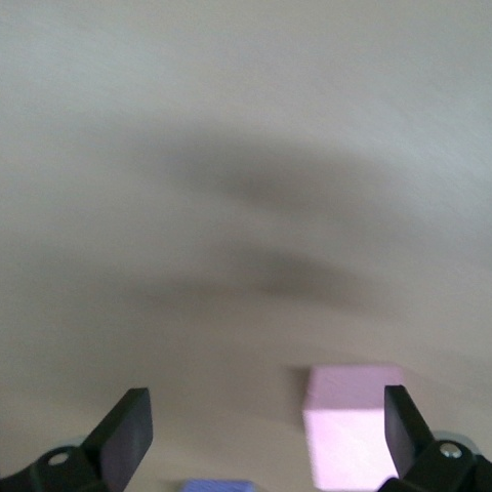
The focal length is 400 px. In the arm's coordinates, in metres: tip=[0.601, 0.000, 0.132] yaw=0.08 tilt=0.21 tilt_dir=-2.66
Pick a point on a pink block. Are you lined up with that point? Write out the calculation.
Pink block: at (343, 407)
Spot straight below the gripper: (312, 293)
Offset right in the image: about 0.027 m
Offset up in the image: about -0.057 m
Image right, in the arm's axes = (cos(yaw), sin(yaw)) = (cos(0.08), sin(0.08)) = (0.997, 0.080)
Image up, in the arm's axes = (-sin(yaw), cos(yaw)) = (-0.080, 0.997)
Move = offset right * image right + offset up * image up = 0.027 * (0.997, 0.080) + (-0.057) * (-0.080, 0.997) = (0.031, -0.055) m
New position = tip + move = (0.601, 0.000) + (0.031, -0.055) = (0.632, -0.055) m
Length of the move = sqrt(0.031^2 + (-0.055)^2) = 0.063 m
Lined up (within 0.02 m)? 0.063 >= 0.02, so no
